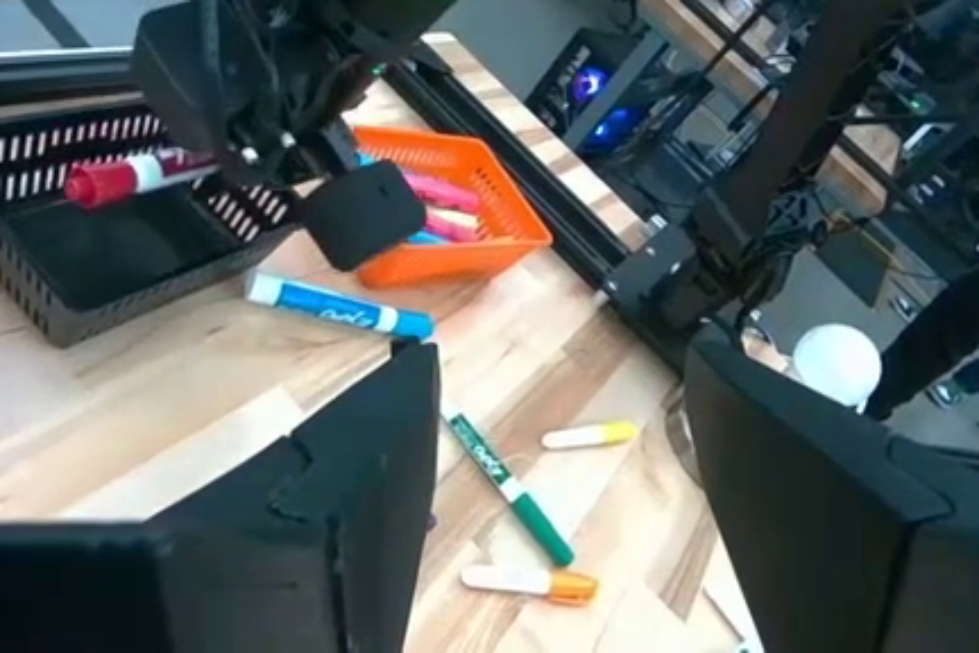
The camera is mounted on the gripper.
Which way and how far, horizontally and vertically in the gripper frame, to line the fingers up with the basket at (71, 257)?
The in-plane displacement from the gripper axis to the basket at (71, 257) amounts to 9.1in left and 2.9in down.
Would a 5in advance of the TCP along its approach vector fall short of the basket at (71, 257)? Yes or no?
yes
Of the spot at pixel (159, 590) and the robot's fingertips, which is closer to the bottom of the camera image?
The spot at pixel (159, 590) is nearer the bottom of the camera image than the robot's fingertips.
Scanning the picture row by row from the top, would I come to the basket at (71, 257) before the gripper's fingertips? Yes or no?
Yes.
